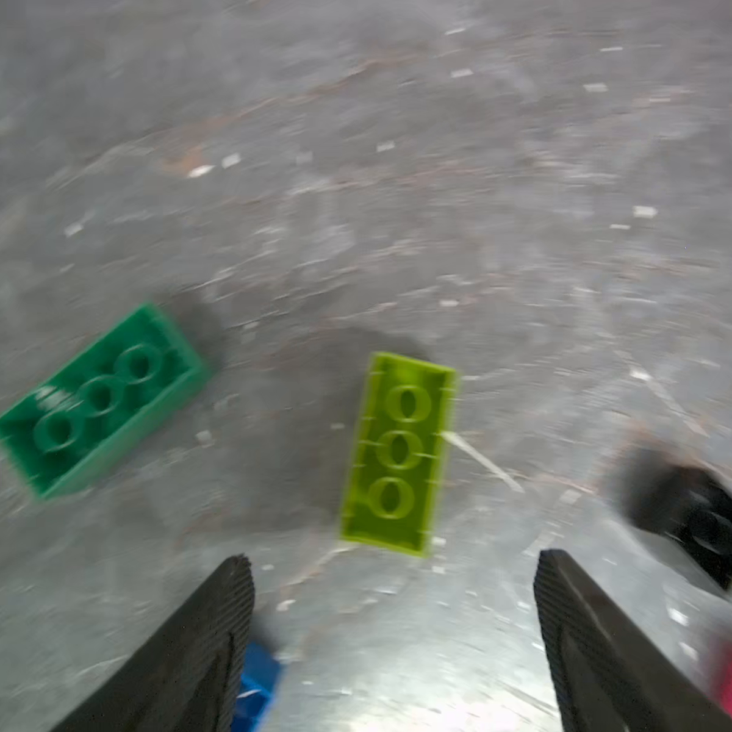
Q: Along the approach axis, how far is the green brick at <89, 413> ahead of the jaws, in millimeters? Reply in plain English.
A: Approximately 57 mm.
Q: Find the left/right offset of the green brick at <89, 413> relative to the tips of the gripper. In millimeters, please. Reply in plain English.
A: 108 mm left, roughly.
